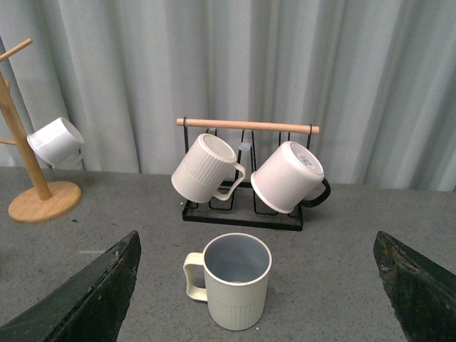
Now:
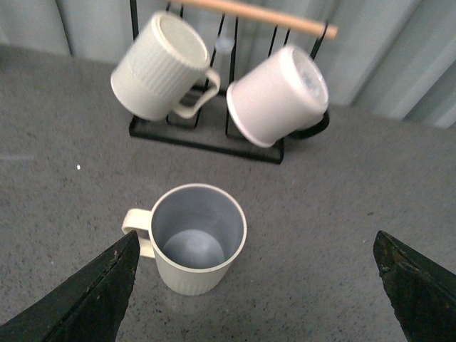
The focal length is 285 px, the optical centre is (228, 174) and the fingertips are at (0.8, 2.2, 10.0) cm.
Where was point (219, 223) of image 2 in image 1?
[254, 267]
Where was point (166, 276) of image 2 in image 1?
[214, 305]
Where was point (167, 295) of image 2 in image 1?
[217, 331]
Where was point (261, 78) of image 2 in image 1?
[272, 163]
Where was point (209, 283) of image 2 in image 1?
[249, 312]
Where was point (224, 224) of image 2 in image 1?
[257, 266]
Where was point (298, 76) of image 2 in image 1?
[296, 157]
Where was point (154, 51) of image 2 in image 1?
[200, 154]
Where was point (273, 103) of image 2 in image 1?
[283, 178]
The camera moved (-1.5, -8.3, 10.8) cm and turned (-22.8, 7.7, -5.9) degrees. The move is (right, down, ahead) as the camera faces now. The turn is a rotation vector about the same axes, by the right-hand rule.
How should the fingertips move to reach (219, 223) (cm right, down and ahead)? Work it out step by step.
Same point in image 1: (254, 267)
Lens distortion: small
Corrected for the turn = (254, 267) rotated by (22.8, -7.7, 5.9) degrees = (211, 151)
Shift in y = 151 - 223 = -72 px
Pixels from centre = 151 - 174 = -23 px
Depth = (focal length × move down - pixels from centre × move ahead) / shift = (285 × (-8.3) - (-23) × 10.8) / (-72) = (-2365.5 - (-248.4)) / (-72) = -2117.1 / (-72) = 29.4 cm
Right of the camera = (x - centre x) × depth / focal length = (219 - 228) × 29.4 / 285 = -0.9 cm
Down from the camera = (y - centre y) × depth / focal length = (223 - 174) × 29.4 / 285 = 5.1 cm
From the fingertips = (right, down, depth) - fingertips = (-0.9, 5.1, 29.4) - (0.8, 2.2, 10.0) = (-1.7, 2.9, 19.4) cm
If I closed now, would that point be between the fingertips? no
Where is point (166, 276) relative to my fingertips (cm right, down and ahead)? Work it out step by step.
Same point in image 1: (214, 305)
Lens distortion: small
Corrected for the turn = (214, 305) rotated by (22.8, -7.7, 5.9) degrees = (171, 181)
Shift in y = 181 - 276 = -95 px
Pixels from centre = 181 - 174 = 7 px
Depth = (focal length × move down - pixels from centre × move ahead) / shift = (285 × (-8.3) - 7 × 10.8) / (-95) = (-2365.5 - 75.6) / (-95) = -2441.1 / (-95) = 25.7 cm
Right of the camera = (x - centre x) × depth / focal length = (166 - 228) × 25.7 / 285 = -5.6 cm
Down from the camera = (y - centre y) × depth / focal length = (276 - 174) × 25.7 / 285 = 9.2 cm
From the fingertips = (right, down, depth) - fingertips = (-5.6, 9.2, 25.7) - (0.8, 2.2, 10.0) = (-6.4, 7.0, 15.7) cm
If I closed now, would that point be between the fingertips? no
